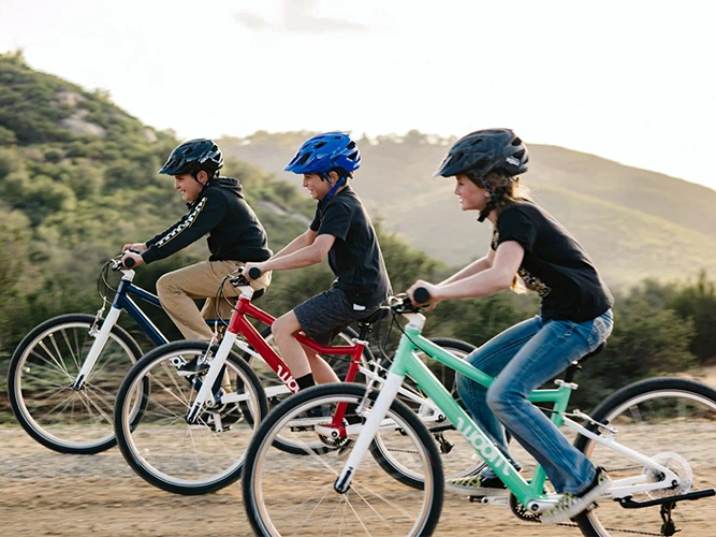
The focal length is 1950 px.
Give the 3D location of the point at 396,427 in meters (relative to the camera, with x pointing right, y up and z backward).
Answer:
(0.18, -0.74, -9.00)

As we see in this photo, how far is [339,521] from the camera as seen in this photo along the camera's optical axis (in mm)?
9774

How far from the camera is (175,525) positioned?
1047cm

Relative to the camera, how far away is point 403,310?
8.60 m

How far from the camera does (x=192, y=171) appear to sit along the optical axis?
1329 cm

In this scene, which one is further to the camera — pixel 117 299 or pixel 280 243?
pixel 280 243

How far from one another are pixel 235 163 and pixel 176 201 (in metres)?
9.74

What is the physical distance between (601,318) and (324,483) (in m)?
1.91

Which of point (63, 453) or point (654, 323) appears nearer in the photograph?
point (63, 453)

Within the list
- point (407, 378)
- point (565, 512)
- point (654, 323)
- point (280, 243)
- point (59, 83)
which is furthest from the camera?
point (59, 83)

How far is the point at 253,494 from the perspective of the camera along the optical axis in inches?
347

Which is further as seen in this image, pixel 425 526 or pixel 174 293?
pixel 174 293

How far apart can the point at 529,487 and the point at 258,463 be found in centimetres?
126

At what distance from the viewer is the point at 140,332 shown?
819 inches

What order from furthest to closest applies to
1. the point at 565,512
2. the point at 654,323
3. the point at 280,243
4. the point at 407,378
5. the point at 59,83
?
1. the point at 59,83
2. the point at 280,243
3. the point at 654,323
4. the point at 407,378
5. the point at 565,512

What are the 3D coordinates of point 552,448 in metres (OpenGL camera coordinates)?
(0.86, -0.80, -8.67)

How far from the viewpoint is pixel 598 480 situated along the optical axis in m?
8.77

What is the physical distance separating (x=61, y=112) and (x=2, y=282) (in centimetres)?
3744

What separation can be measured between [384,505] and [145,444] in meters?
3.41

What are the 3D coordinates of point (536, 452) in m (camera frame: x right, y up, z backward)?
(0.80, -0.83, -8.76)

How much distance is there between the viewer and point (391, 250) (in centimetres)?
2434

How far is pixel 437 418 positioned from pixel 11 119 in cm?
4581

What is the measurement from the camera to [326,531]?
9641 millimetres
